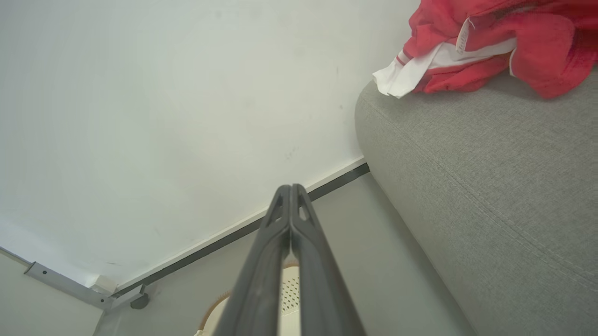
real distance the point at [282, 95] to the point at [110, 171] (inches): 20.9
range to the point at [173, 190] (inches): 27.2
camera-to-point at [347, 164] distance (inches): 28.0
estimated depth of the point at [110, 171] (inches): 24.9
